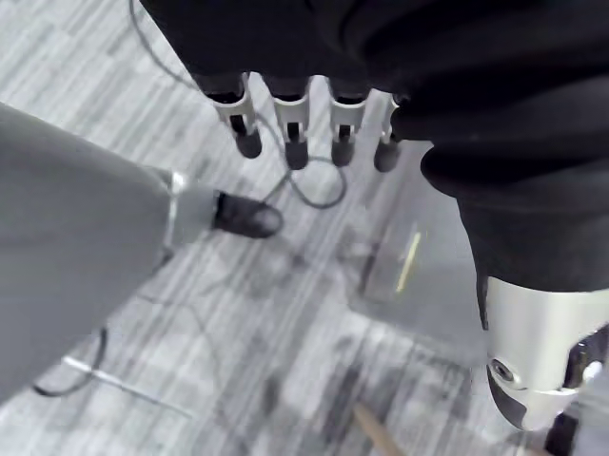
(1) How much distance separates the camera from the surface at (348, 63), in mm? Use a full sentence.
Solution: Relative to the camera, the surface at (348, 63) sits at a depth of 76 mm.
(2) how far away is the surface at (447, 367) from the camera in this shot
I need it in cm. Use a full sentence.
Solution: The surface at (447, 367) sits 57.3 cm from the camera.
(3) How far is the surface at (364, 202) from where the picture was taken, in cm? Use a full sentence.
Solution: From the lens, the surface at (364, 202) is about 59.1 cm away.
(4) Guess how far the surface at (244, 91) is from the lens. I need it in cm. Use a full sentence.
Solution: Relative to the camera, the surface at (244, 91) sits at a depth of 13.3 cm.
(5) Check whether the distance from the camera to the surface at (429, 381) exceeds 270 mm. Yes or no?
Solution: yes
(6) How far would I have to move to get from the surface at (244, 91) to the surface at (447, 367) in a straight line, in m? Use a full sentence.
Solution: The actual distance between the surface at (244, 91) and the surface at (447, 367) is close to 0.625 m.
